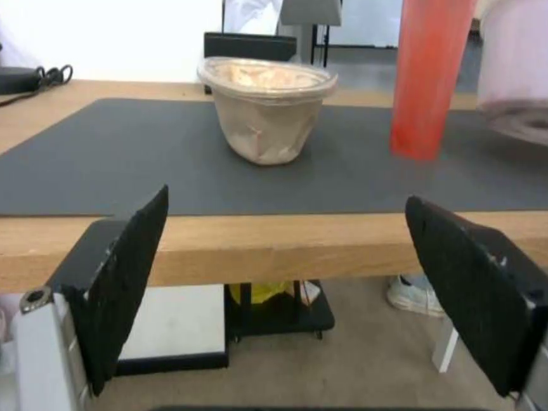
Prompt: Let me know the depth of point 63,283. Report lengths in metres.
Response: About 0.076 m.

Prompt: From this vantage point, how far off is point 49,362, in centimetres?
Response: 5.9 cm from the camera.

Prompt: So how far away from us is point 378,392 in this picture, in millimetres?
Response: The camera is 1031 mm from point 378,392.

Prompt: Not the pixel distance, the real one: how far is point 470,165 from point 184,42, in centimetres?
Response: Around 65.5 cm, point to point.

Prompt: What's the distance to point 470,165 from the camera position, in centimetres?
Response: Its depth is about 36.5 cm.

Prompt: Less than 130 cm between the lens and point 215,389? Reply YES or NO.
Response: YES.

